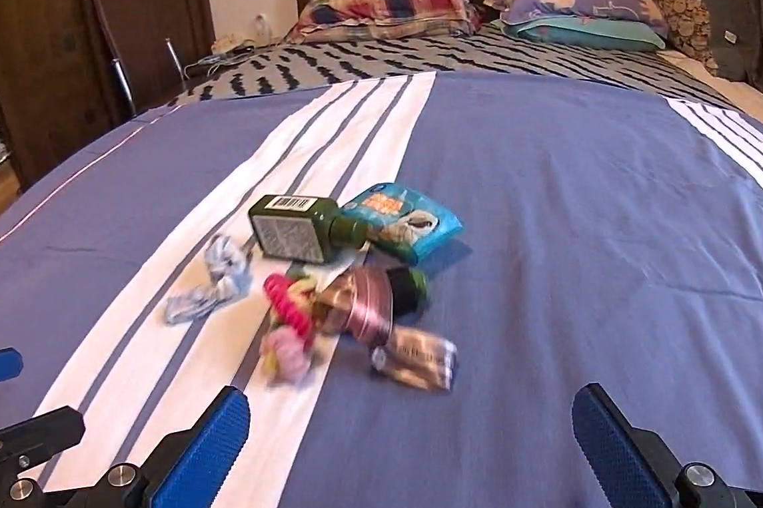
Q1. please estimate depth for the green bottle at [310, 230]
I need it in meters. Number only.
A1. 0.254

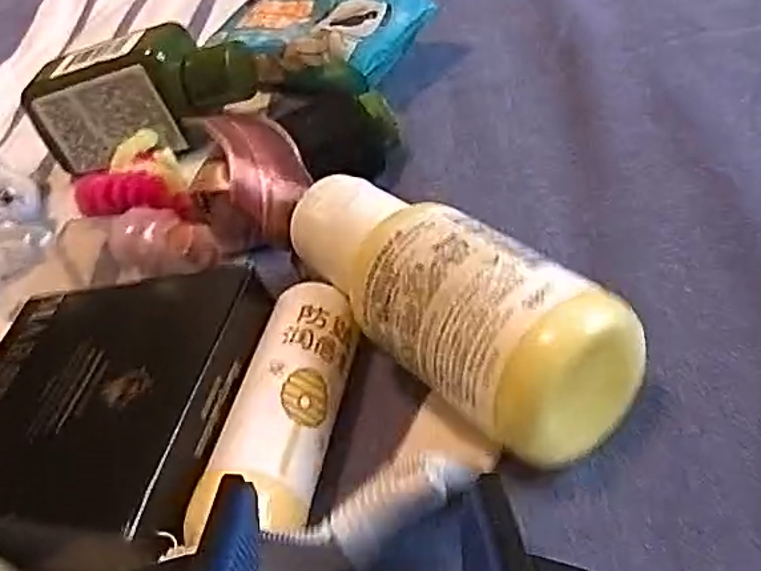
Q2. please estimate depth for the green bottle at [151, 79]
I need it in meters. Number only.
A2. 0.246

